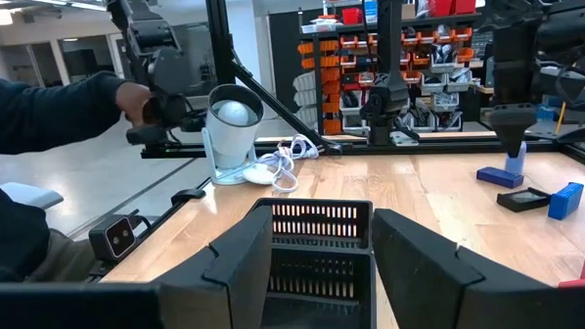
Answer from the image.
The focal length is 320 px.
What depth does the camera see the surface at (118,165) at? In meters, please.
approx. 3.505 meters
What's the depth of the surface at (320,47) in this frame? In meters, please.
approx. 2.631 meters
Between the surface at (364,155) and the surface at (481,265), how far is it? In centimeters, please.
approx. 68.8 centimeters
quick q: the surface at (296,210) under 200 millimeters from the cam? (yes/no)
no
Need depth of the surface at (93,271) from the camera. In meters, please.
approx. 0.388 meters
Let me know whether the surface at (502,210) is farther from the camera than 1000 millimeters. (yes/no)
no
